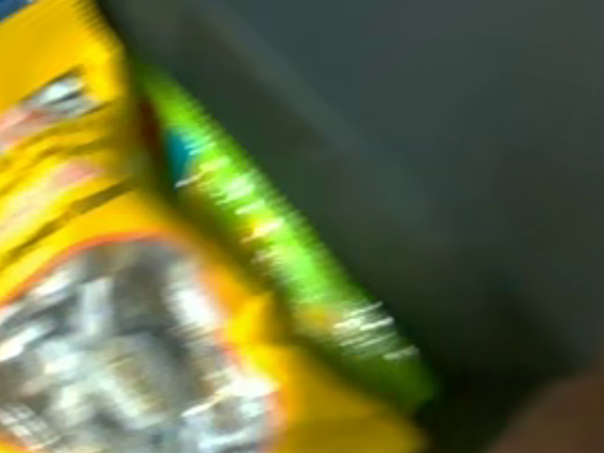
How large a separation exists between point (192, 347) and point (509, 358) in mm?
77

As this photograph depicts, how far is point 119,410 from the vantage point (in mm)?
177

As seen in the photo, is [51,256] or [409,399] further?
[409,399]

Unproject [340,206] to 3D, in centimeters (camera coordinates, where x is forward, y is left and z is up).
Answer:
(18.6, -0.9, 0.5)

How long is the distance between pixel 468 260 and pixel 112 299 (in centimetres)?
8.4

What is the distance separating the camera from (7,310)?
16.8 cm

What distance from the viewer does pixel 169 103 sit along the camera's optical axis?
0.205m

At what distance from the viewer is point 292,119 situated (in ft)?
0.574

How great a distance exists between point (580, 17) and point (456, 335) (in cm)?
15.4

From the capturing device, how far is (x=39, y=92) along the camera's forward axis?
7.60 inches

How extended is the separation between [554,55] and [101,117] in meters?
0.168

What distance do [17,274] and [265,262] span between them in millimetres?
68

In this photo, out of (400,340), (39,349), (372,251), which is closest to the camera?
(39,349)

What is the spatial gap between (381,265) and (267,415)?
0.157ft

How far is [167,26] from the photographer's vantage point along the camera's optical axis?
181 millimetres

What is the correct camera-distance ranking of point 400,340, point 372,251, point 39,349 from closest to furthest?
1. point 39,349
2. point 372,251
3. point 400,340

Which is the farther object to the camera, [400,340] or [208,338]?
[400,340]

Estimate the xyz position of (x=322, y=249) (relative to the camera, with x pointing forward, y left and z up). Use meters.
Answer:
(0.208, -0.005, -0.006)

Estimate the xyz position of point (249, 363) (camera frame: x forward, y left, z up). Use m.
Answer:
(0.185, 0.014, -0.034)

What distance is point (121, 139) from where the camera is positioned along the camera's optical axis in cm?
19.0

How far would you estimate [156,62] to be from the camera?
0.642 ft

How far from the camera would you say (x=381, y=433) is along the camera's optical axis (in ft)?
0.633
